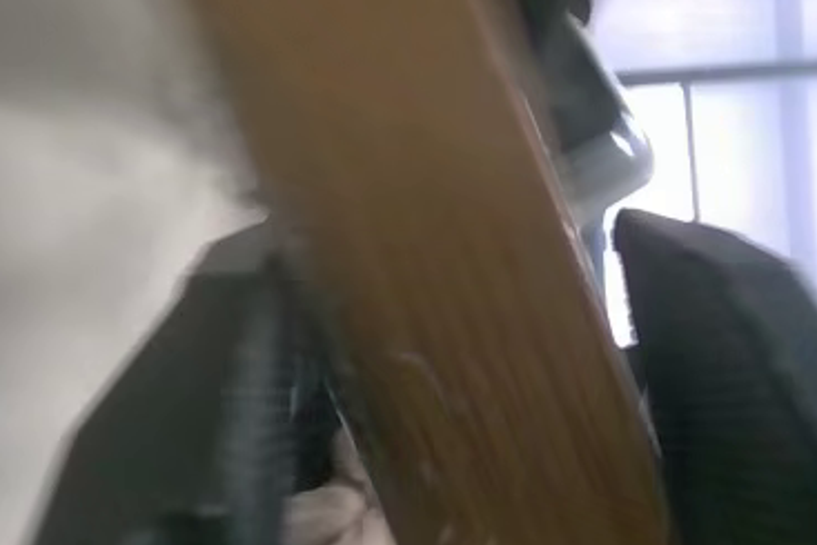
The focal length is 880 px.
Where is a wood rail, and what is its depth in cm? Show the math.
Location: (406, 196)
Opposite edges: (281, 210), (531, 117)
Apparent size = √((531 - 281)² + (210 - 117)²) = 267 px
Physical size ≈ 2.4 cm
Distance from the camera = focal length · physical size / apparent size = 880 · 2.4 / 267 = 7.9 cm
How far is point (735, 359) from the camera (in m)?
0.07
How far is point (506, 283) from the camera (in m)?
0.08
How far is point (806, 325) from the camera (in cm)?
6.7
